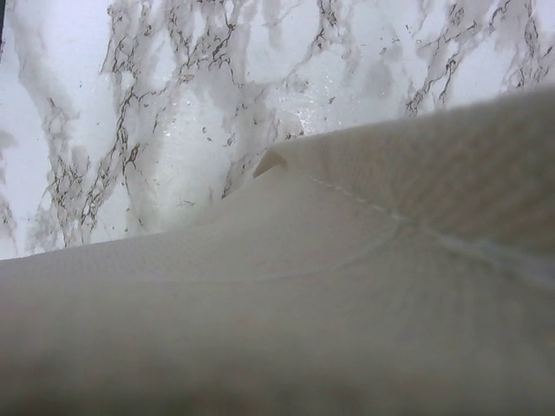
Measured point to point, the surface at 420,74 and the surface at 450,94 are 3 cm apart.
Relative to the camera, the surface at 450,94 sits at a depth of 26 cm.
The estimated depth of the surface at 404,73 from the camera is 25 cm.
The camera sees the surface at 114,209 at a depth of 25 cm.
